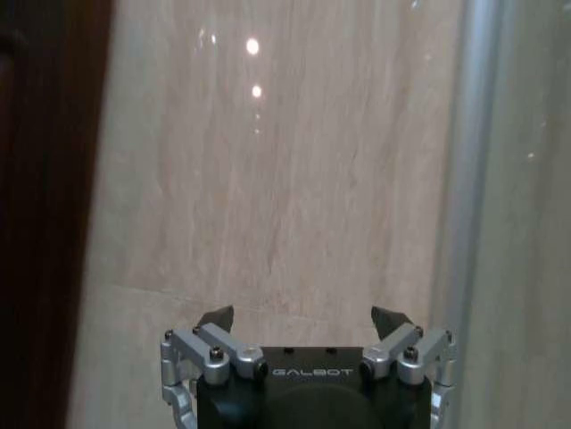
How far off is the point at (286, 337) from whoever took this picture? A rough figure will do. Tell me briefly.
The depth is 41 cm.
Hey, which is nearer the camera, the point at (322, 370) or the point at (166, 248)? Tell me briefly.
Pretty sure it's the point at (322, 370).
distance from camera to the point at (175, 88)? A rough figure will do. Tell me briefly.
Roughly 39 cm from the viewpoint.
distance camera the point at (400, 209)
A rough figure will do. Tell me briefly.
Depth: 43 cm.
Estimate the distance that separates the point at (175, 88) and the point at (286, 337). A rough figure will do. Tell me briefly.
roughly 30 cm
